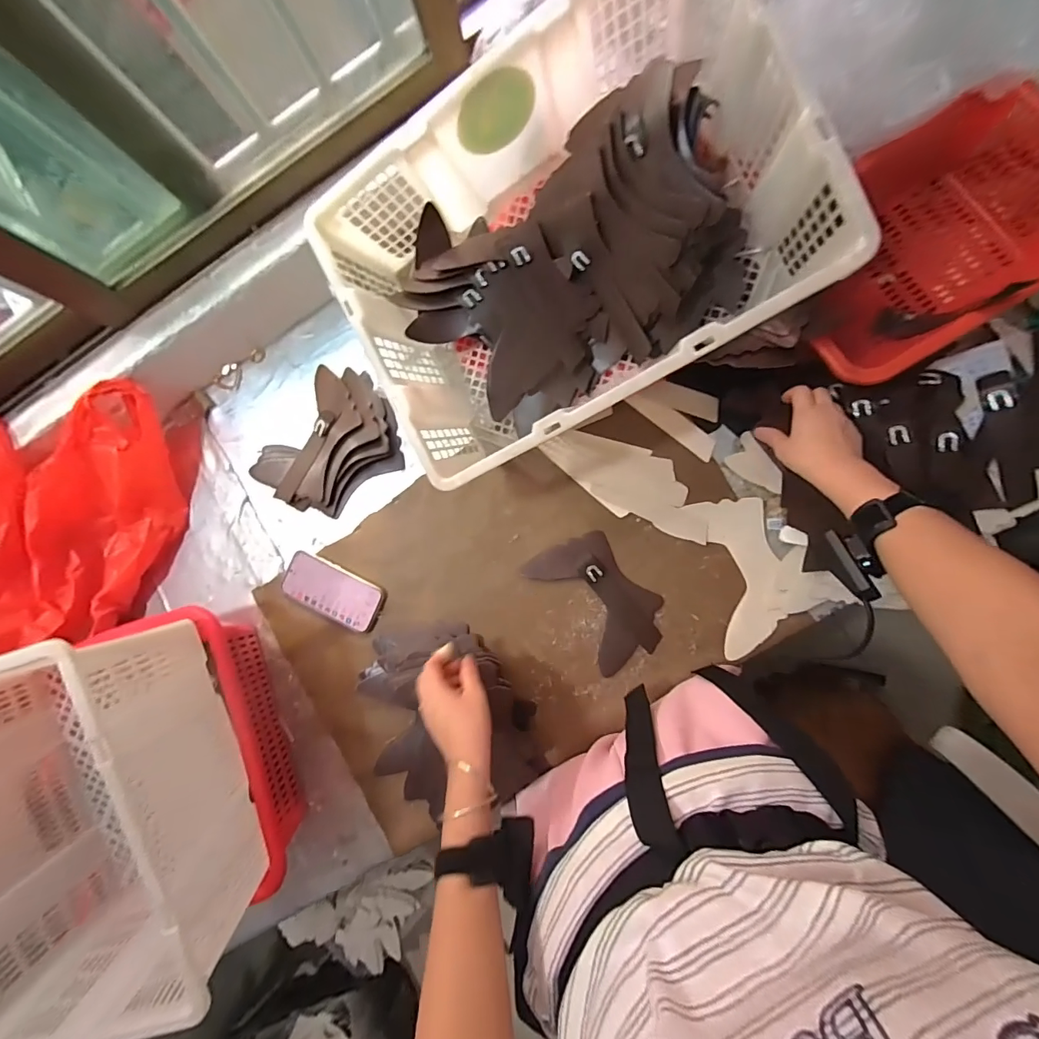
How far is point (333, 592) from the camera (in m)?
0.693
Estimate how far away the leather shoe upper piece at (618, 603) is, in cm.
65.1
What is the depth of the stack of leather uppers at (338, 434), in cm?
70.5
